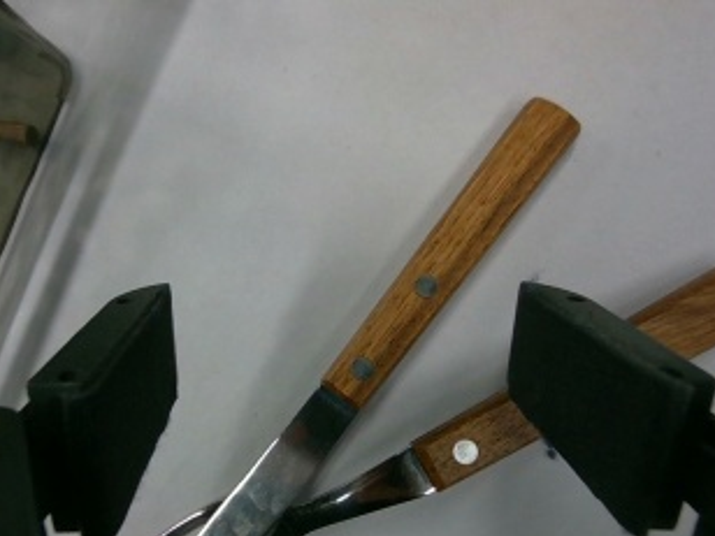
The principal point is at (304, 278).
Where in 3D space is the wooden handle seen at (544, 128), relative to the camera? Use the camera axes x right, y down, z forward and give the answer in mm.
[64, -40, 133]
Where would the blade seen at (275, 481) be in the camera's coordinate system (x right, y down, z forward)? Give x, y, z in mm.
[-8, 55, 135]
